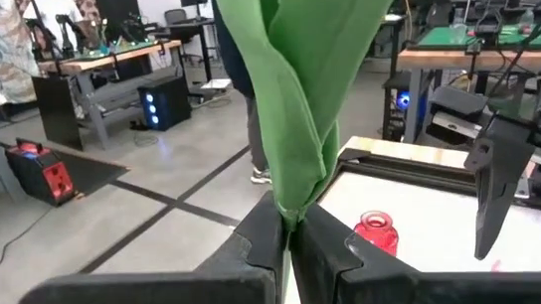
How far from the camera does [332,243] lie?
0.07 meters

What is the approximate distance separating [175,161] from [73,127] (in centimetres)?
121.5

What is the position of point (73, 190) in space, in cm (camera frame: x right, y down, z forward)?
(-149.1, 28.9, 234.6)

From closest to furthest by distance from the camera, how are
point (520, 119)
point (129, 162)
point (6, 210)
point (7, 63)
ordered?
1. point (520, 119)
2. point (6, 210)
3. point (129, 162)
4. point (7, 63)

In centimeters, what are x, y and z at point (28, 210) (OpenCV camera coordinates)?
(-179.9, 43.2, 228.5)

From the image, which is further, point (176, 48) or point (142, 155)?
point (176, 48)

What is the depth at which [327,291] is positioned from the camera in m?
0.06

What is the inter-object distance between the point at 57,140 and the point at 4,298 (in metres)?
2.17

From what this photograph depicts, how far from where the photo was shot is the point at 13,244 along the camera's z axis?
6.374ft

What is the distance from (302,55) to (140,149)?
3.25 m

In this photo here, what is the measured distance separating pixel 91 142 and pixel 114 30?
125.8cm

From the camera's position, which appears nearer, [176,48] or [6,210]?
[6,210]

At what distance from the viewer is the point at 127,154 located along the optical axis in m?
2.99

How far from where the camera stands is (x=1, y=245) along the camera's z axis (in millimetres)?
1943

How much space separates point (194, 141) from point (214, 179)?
0.81 m

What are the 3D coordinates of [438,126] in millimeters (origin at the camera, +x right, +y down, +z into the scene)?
(134, -20, 264)

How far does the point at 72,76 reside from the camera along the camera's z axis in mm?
2938

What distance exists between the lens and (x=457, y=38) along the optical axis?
6.079ft

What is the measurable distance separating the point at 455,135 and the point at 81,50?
11.644ft

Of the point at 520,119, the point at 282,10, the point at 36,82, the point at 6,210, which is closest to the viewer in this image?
the point at 282,10

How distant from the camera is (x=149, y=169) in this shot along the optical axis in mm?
2683

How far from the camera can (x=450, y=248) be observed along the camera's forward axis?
0.49 metres

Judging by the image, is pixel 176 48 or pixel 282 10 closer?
pixel 282 10
